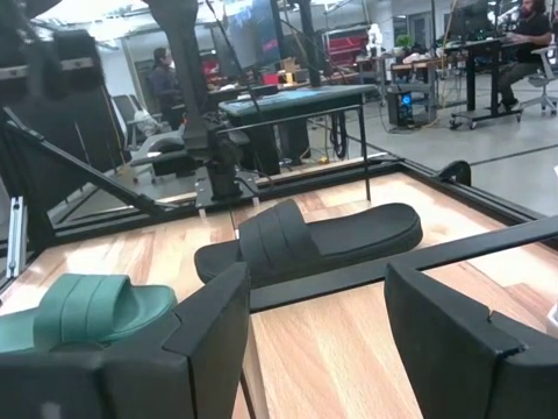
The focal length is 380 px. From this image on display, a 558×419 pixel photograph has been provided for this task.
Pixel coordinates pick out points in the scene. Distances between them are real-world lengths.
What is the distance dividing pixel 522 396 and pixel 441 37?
440.9 cm

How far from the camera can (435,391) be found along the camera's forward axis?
0.253 feet

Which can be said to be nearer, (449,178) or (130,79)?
(449,178)

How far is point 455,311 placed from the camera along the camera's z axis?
7.3cm

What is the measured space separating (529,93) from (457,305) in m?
5.066

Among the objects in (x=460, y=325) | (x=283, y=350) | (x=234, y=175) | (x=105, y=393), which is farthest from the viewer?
(x=234, y=175)

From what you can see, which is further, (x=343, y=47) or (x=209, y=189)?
(x=343, y=47)

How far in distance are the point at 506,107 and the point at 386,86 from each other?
49.23 inches

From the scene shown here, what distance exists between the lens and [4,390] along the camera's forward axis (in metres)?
0.035

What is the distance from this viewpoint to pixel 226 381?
7.8cm

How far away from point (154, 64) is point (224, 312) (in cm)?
375.0

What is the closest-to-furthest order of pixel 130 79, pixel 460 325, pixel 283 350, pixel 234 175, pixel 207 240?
pixel 460 325, pixel 283 350, pixel 207 240, pixel 234 175, pixel 130 79

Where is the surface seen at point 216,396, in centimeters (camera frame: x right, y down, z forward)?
(-1.2, 3.6, 7.2)

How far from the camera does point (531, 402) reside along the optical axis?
0.168 feet

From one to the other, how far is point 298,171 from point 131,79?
3.055 m

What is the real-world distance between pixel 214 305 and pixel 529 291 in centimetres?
39.8

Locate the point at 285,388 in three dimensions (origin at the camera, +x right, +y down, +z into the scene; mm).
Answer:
(5, 149, 310)

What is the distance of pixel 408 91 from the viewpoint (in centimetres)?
376.6

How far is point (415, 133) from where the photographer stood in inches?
152.25

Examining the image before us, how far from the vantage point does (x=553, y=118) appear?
3.579 meters

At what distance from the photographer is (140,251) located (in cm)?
63.6

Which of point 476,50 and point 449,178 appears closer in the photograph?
point 449,178

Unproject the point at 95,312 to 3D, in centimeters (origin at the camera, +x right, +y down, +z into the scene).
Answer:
(-18.7, 10.5, 38.0)
